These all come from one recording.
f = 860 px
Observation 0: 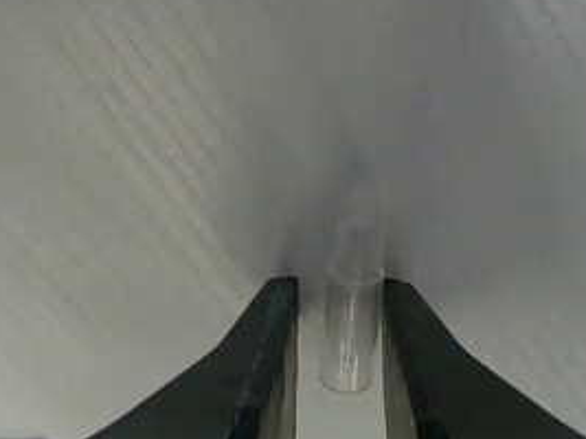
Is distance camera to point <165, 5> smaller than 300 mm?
yes

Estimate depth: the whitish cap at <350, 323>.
152 mm

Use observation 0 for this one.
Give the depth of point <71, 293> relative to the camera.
155 mm

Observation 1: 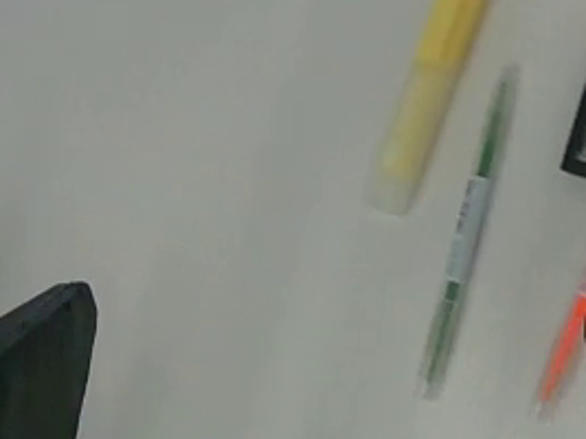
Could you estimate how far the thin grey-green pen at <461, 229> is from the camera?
381 mm

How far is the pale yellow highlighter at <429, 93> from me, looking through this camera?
398 mm

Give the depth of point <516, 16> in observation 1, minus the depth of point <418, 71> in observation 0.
259 mm

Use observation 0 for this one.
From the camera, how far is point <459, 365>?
103 mm

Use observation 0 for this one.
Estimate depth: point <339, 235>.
145 mm

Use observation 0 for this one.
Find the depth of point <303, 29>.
128 mm

